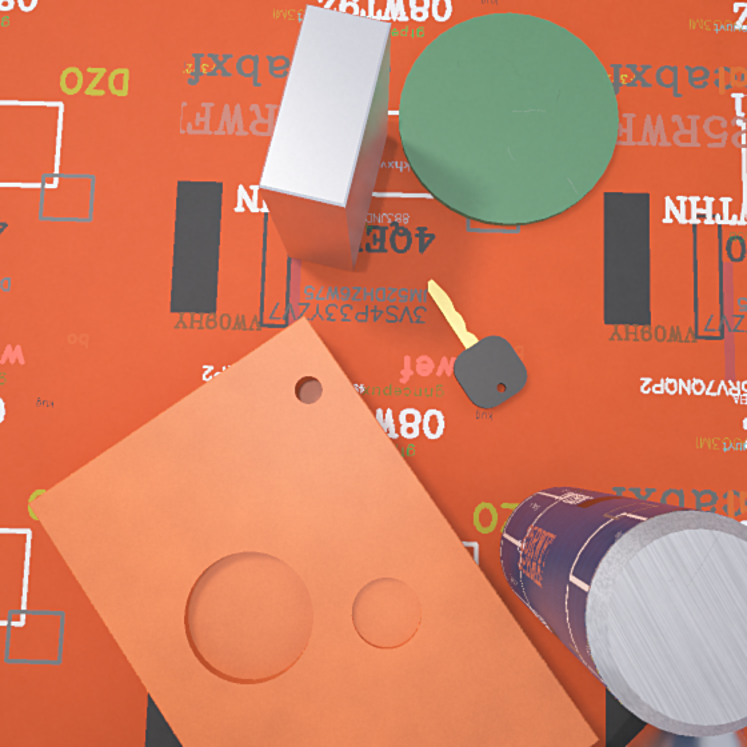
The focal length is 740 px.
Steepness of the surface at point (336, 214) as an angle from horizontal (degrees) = 90
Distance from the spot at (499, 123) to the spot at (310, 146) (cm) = 12.0
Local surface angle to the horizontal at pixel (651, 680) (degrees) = 0
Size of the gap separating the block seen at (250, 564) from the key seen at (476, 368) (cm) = 3.8
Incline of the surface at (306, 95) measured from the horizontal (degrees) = 0
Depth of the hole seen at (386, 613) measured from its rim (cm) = 0.3
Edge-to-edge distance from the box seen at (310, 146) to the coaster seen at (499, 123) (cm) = 0.5
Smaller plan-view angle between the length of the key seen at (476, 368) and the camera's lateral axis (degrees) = 57
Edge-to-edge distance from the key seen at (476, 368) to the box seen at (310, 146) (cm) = 3.2
